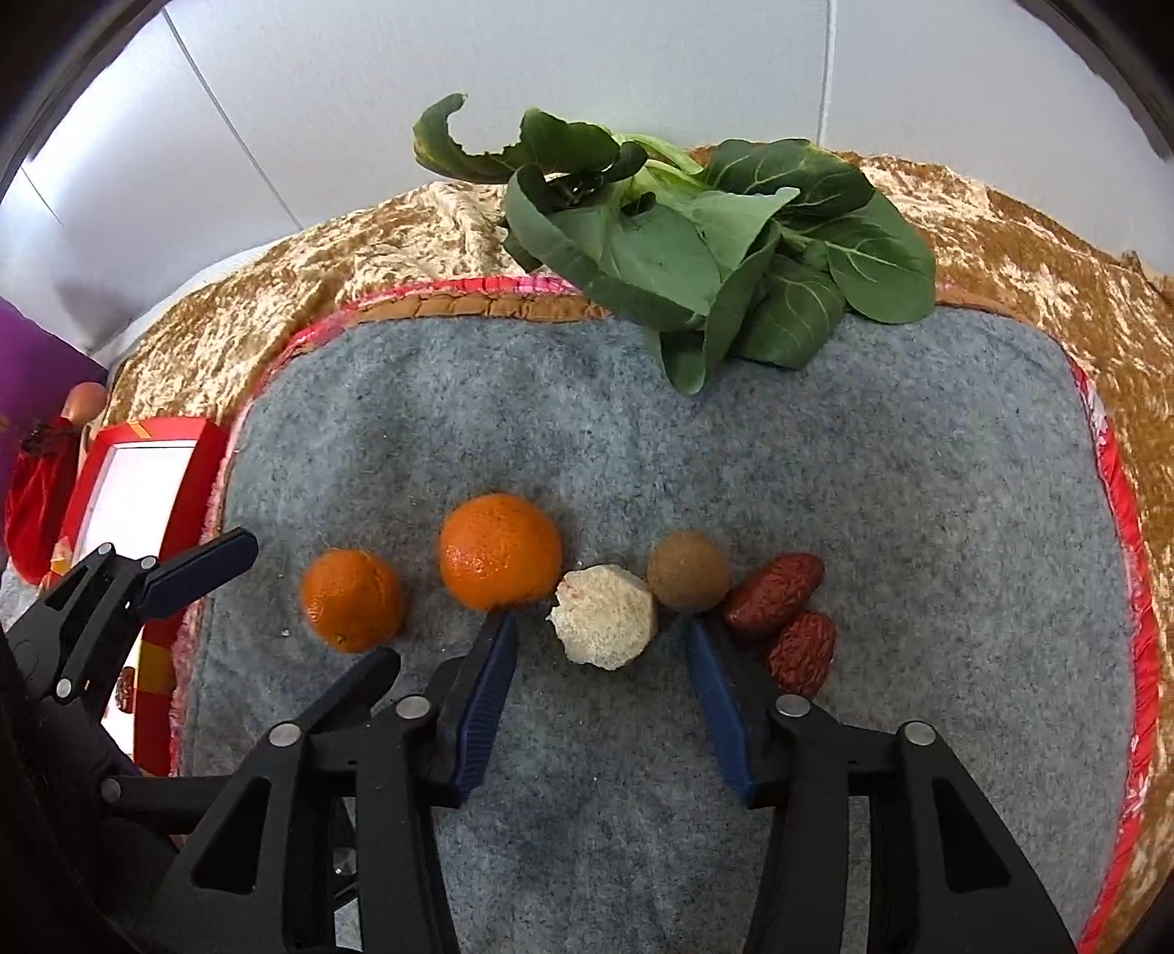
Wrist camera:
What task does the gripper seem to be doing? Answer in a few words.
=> Picking up a pale, off-white chunk
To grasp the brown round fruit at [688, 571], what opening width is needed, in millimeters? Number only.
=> 21
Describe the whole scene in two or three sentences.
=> A dark gripper with blue-faced fingers reaches over a grey, felt-like mat edged in red and pink, where two orange citrus fruits, a pale chunk, a brown round item and two wrinkled red dates lie in a loose row. A bunch of leafy greens sits at the far edge of the mat on a shiny golden-brown cloth. A red-edged box with a white inside is on the left, and a pale panelled surface is behind.
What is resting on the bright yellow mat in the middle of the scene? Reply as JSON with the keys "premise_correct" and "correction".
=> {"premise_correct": false, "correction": "The mat in the middle is grey, not bright yellow."}
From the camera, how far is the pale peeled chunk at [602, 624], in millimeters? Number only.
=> 110
